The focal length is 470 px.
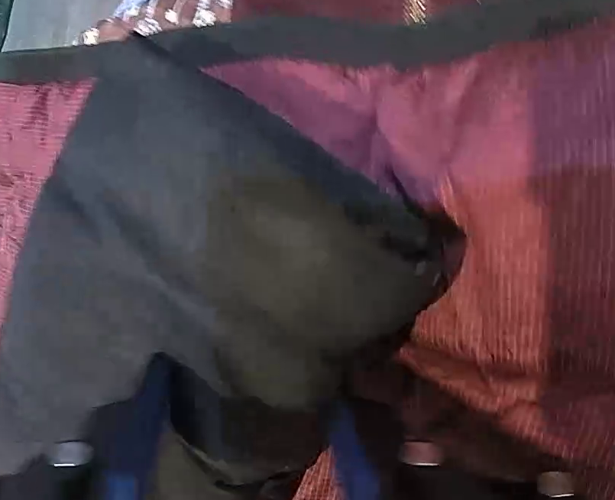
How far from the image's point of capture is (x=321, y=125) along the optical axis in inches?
5.13

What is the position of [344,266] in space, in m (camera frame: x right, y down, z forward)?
(0.008, 0.003, 0.095)

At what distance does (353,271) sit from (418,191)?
0.034 meters

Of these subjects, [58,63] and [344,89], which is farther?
[58,63]

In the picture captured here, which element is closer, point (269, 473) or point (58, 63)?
point (269, 473)

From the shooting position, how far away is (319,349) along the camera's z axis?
0.100 meters

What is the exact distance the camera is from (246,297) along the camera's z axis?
10.3 centimetres

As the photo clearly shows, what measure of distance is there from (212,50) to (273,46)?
21mm

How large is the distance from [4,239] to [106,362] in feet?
0.442

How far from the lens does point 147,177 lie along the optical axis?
11.6cm

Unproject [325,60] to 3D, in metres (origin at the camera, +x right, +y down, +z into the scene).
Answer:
(0.006, -0.056, 0.132)

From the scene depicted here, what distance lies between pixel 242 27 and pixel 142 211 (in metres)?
0.073

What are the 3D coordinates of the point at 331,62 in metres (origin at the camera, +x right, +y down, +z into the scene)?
(0.008, -0.055, 0.131)

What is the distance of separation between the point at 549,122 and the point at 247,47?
0.094m

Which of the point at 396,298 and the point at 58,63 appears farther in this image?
the point at 58,63

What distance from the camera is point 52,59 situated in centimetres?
18.1

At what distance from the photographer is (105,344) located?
119 millimetres

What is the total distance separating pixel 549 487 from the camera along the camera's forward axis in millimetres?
68

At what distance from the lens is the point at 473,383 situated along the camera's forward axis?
0.107 metres

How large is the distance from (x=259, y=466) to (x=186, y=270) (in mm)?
52

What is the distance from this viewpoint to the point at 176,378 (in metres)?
0.109
